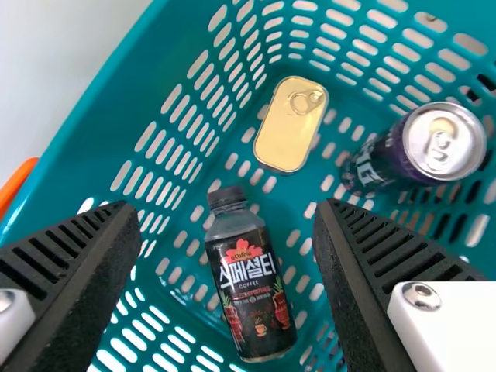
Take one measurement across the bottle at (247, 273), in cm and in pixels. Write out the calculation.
Real span ≈ 5.9 cm
Opposite edges: (215, 283), (275, 265)
Apparent span = sqrt((275 - 215)^2 + (283 - 265)^2) = 63 px
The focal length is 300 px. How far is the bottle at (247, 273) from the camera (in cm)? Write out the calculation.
Depth = focal length * real span / apparent span = 300 * 5.9 / 63 = 28.1 cm
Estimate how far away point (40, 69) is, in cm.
25.1
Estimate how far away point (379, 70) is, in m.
0.305
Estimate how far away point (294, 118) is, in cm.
31.7
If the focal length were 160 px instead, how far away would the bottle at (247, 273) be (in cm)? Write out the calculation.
Depth = focal length * real span / apparent span = 160 * 5.9 / 63 = 15.0 cm
